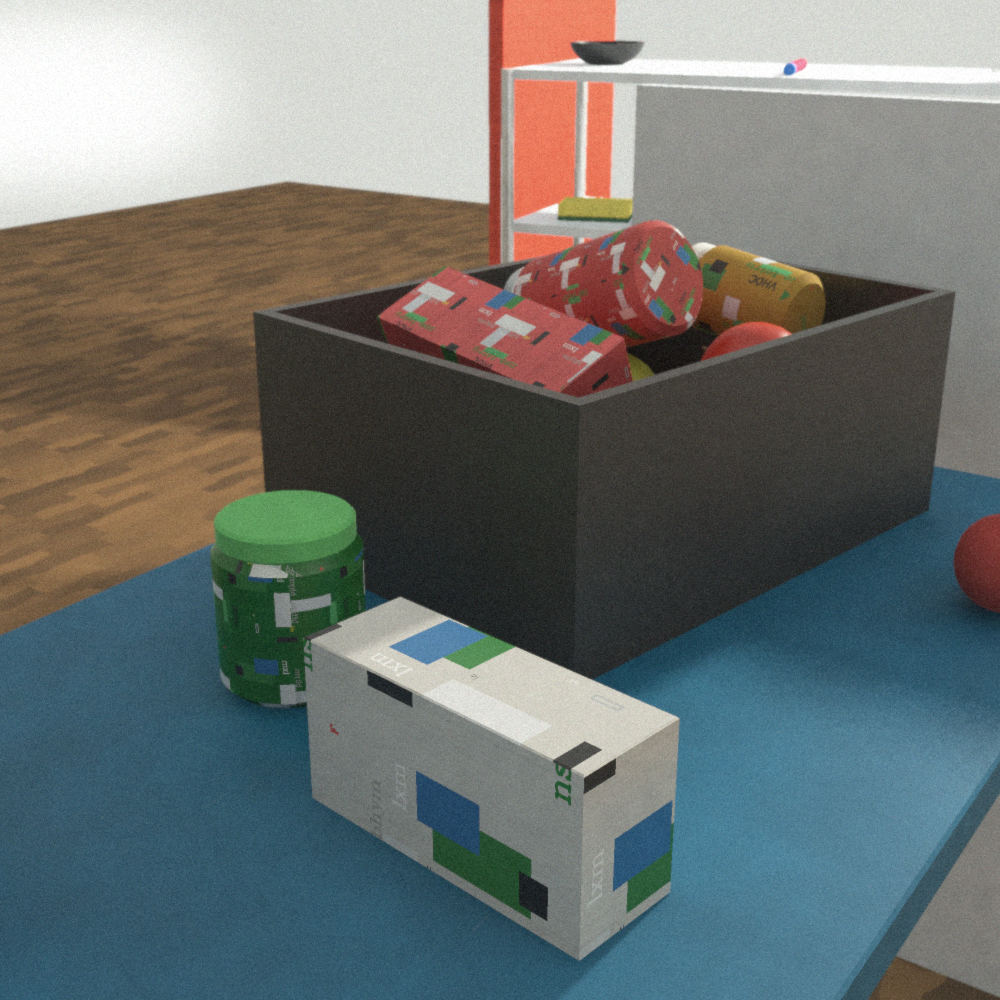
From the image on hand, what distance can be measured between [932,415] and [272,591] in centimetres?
53.3

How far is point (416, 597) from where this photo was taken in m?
0.865

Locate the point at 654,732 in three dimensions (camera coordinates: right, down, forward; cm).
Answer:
(6.4, 9.6, 56.1)

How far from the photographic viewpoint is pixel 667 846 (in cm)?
59.2

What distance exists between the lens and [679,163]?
134.8 cm

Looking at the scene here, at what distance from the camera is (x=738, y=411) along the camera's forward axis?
0.823 m

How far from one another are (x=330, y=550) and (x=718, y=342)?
35.5 cm

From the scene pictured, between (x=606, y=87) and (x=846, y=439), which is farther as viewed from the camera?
(x=606, y=87)

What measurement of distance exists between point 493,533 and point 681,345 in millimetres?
426

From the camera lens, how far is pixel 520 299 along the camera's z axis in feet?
2.959

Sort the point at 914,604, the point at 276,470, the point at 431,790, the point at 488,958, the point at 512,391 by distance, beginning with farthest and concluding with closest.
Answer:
the point at 276,470
the point at 914,604
the point at 512,391
the point at 431,790
the point at 488,958

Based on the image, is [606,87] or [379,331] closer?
[379,331]

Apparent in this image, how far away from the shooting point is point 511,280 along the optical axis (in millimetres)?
1031

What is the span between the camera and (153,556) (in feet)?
8.182

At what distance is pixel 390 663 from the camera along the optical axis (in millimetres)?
617

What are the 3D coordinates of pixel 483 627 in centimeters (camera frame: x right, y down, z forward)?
(-1.0, 7.7, 82.3)

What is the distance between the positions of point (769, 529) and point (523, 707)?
0.353 meters
